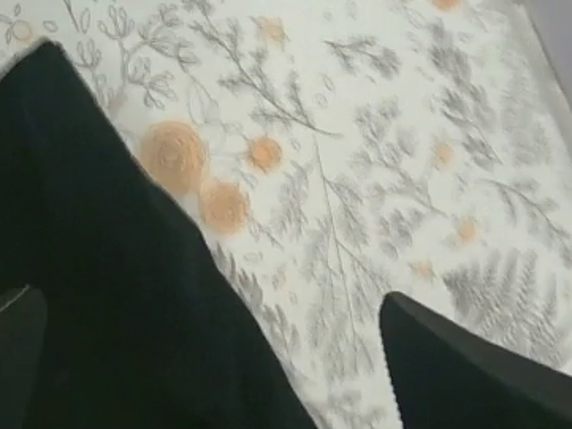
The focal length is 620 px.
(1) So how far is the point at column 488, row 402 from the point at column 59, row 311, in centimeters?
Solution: The direct distance between the point at column 488, row 402 and the point at column 59, row 311 works out to 24.3 centimeters.
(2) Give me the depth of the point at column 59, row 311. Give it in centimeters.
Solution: The point at column 59, row 311 lies at roughly 29.2 centimeters from the camera.
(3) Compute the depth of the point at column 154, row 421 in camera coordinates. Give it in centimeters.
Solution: In this image, the depth of the point at column 154, row 421 is roughly 32.0 centimeters.
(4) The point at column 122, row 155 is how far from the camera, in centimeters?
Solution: The depth of the point at column 122, row 155 is 30.4 centimeters.
